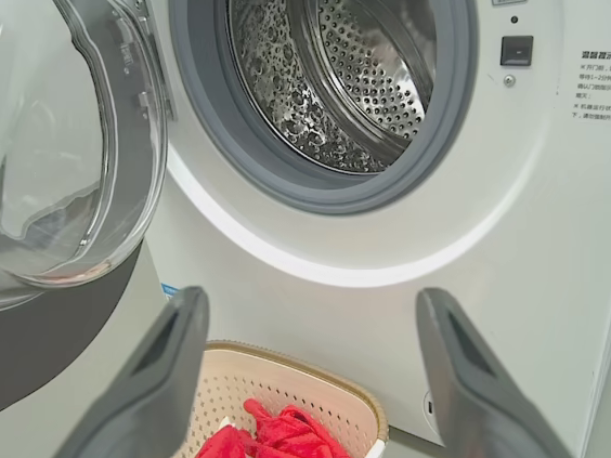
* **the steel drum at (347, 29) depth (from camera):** 53.7cm
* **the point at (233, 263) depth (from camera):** 67.2cm
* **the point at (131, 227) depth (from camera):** 46.5cm
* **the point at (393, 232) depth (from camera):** 53.0cm
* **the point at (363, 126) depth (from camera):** 52.5cm
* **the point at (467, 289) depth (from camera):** 48.6cm
